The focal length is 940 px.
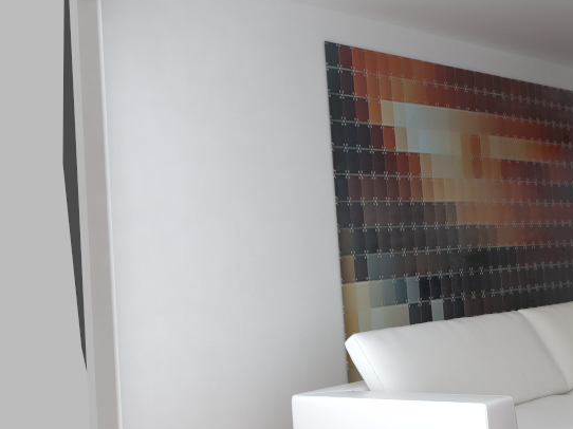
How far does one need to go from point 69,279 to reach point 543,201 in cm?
318

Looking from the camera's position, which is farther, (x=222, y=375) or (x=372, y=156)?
(x=372, y=156)

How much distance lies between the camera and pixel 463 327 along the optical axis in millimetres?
4378

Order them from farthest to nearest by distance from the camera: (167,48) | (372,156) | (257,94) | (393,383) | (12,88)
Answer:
1. (12,88)
2. (372,156)
3. (257,94)
4. (167,48)
5. (393,383)

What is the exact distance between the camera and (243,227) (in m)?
4.45

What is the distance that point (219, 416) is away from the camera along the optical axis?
13.9 feet

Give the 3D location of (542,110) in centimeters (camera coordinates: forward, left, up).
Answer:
(649, -181, 74)

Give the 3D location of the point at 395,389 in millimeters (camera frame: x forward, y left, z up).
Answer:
(3838, -450, -718)

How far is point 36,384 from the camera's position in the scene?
5.27 metres

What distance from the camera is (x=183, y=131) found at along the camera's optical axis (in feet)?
14.0

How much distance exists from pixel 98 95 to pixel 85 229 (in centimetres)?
54

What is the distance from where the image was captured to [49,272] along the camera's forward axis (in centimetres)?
552

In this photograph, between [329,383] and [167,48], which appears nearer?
[167,48]

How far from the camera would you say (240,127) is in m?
4.50

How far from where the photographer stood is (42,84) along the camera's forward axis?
5625 millimetres

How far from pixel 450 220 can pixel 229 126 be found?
1.76 meters

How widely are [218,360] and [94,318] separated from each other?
2.70 ft

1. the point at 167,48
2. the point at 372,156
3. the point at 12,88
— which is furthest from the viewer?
the point at 12,88

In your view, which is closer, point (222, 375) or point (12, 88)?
point (222, 375)

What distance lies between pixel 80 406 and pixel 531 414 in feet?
8.62

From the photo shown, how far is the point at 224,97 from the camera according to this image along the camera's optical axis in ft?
14.6

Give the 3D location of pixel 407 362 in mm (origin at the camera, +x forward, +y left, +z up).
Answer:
(3938, -511, -626)

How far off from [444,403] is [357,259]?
1691mm
